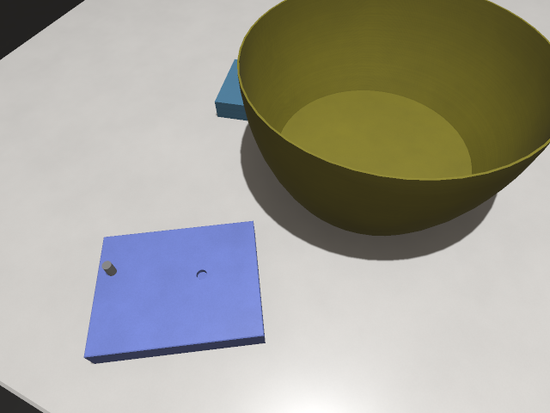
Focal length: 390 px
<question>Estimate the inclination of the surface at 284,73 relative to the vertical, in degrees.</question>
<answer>17°.</answer>
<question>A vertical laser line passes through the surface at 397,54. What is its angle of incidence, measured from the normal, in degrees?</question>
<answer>72°.</answer>
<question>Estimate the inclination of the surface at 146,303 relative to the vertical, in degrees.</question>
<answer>90°.</answer>
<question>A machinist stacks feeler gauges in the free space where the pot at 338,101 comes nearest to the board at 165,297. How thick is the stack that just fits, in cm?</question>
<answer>3 cm.</answer>
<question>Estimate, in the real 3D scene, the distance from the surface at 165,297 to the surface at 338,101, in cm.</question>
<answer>22 cm.</answer>
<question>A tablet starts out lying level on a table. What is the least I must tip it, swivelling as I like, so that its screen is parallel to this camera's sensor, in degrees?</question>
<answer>35°.</answer>
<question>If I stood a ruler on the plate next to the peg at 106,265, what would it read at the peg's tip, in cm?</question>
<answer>1 cm.</answer>
